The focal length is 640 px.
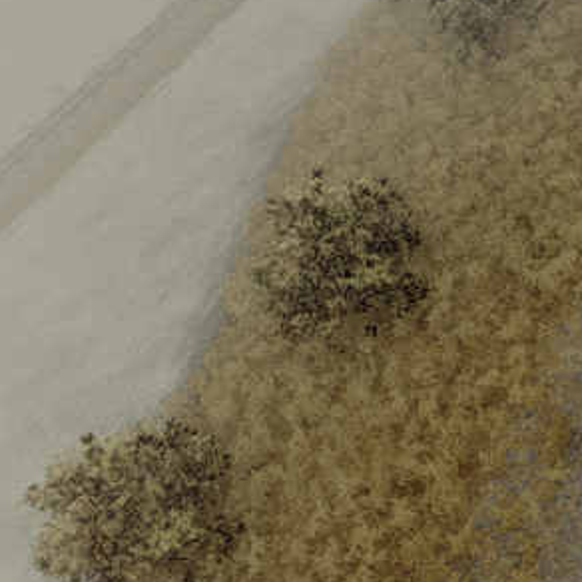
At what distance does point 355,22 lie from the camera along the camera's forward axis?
2139 cm

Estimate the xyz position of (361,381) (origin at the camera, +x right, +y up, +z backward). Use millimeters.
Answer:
(1383, -1658, -11995)

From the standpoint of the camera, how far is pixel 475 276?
1190 cm

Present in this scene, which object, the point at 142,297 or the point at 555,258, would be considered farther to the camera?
the point at 142,297

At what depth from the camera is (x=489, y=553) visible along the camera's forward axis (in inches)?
352

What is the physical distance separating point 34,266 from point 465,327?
727 inches

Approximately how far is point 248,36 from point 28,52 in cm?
2828

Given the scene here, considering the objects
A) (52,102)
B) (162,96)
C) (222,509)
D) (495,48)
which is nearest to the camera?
(222,509)

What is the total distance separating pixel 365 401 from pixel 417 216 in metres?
4.56

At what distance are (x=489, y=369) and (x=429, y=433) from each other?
1.51 metres

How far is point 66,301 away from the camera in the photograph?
22.2 meters

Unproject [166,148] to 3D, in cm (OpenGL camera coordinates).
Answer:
(-449, 549, -2538)

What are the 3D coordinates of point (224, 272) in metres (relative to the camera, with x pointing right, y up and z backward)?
(-1.62, 0.56, -17.74)

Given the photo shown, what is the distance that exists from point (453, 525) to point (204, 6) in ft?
92.9

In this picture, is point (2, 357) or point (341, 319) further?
point (2, 357)

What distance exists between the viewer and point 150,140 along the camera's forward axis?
26.8 meters

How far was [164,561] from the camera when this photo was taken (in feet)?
37.9

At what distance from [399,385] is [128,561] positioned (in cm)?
502

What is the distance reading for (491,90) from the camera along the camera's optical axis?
15.4 m

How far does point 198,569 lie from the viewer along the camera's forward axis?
483 inches

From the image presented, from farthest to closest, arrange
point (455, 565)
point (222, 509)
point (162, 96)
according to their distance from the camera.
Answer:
point (162, 96), point (222, 509), point (455, 565)

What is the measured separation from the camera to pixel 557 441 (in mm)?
8770
